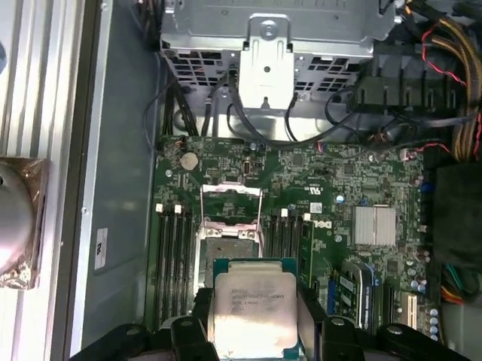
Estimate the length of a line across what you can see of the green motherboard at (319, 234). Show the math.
Actual size ≈ 30.0 cm
Edges: (151, 231), (419, 237)
Apparent size = sqrt((419 - 151)^2 + (237 - 231)^2) = 268 px
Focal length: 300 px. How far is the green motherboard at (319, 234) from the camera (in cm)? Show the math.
Distance from the camera = focal length * actual size / apparent size = 300 * 30.0 / 268 = 33.6 cm
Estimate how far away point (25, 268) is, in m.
0.35
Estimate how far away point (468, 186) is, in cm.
26.5
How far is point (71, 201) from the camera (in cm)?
19.1
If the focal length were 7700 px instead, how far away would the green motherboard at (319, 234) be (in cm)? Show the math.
Distance from the camera = focal length * actual size / apparent size = 7700 * 30.0 / 268 = 861.9 cm
